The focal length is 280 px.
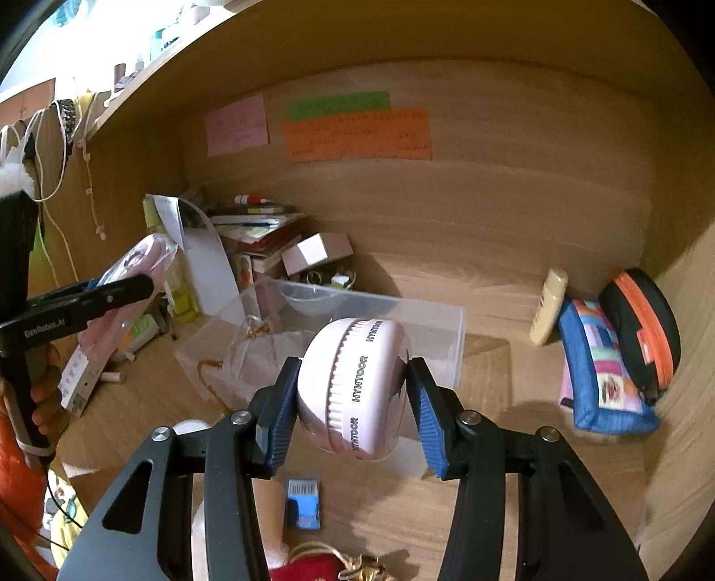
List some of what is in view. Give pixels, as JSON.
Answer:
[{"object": "blue patchwork pouch", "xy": [599, 371]}, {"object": "wooden worktop", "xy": [511, 514]}, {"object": "clear plastic bin", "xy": [405, 319]}, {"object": "orange zip", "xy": [644, 322]}]

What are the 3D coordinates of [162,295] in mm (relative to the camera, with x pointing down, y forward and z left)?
(-4, 442, 367)

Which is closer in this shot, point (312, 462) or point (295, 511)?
point (295, 511)

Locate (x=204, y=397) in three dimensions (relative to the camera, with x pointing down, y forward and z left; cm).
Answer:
(11.7, 27.3, 17.3)

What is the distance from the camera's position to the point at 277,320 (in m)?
0.38

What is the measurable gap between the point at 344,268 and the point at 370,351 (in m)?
0.30

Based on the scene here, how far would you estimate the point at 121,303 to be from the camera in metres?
0.14

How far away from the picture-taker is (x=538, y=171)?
0.798ft

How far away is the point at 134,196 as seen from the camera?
0.35m

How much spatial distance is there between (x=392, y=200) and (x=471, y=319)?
0.648 feet

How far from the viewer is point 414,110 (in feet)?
0.88

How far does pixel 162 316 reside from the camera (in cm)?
41.6

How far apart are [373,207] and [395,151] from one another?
0.08m

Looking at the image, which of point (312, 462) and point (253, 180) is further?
point (253, 180)

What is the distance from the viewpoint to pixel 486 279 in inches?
13.50

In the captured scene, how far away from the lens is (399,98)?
0.871 ft

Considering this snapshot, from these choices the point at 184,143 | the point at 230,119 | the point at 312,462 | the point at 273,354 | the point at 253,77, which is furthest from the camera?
the point at 184,143

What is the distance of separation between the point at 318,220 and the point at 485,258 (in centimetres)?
24.5
